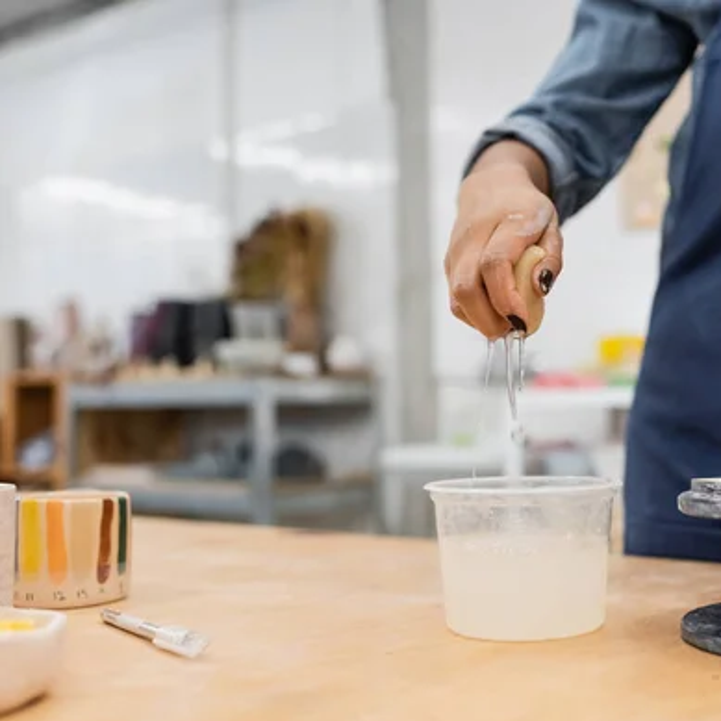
Hey, how wide's the plastic cup (centimetres)? A rough figure will do. Just the number.
Answer:
11
How wide is the striped ceramic mug, so I know how far to open the claw (centimetres)? A rough figure will do. Just the number.
Answer:
10
Find the depth of the striped ceramic mug. [centimetres] A rough figure will do. Just the number.
Answer:
117
